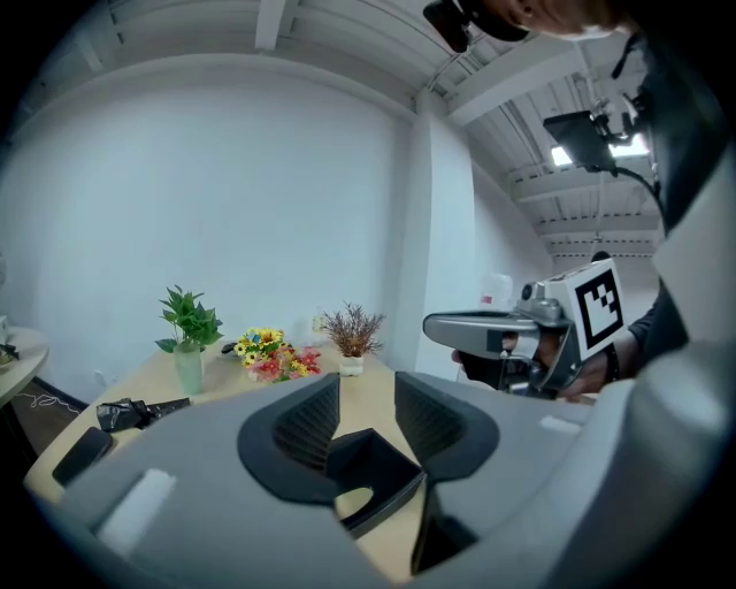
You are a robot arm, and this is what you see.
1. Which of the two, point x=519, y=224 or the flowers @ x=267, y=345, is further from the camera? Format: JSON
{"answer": "point x=519, y=224"}
